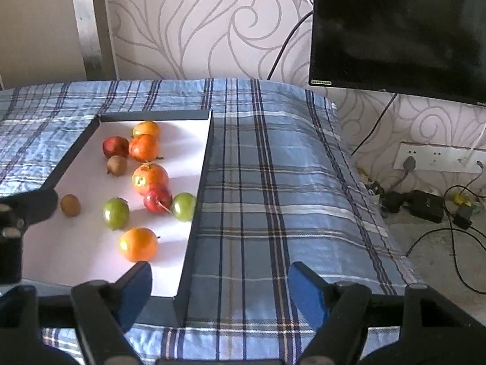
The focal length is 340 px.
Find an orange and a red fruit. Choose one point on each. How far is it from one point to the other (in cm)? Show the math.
Orange: pixel (138, 244), depth ≈ 27.4 cm
Red fruit: pixel (158, 199), depth ≈ 32.2 cm
Offset in the image plane ≈ 3.7 cm
Depth offset = 32.2 - 27.4 = 4.8 cm
Distance = √(offset in the image plane² + depth offset²) = √(3.7² + 4.8²) = 6.1 cm
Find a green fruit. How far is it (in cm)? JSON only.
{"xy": [116, 211], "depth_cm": 31.3}
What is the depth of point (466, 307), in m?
0.60
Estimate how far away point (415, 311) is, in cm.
6.9
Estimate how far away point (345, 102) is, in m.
0.74
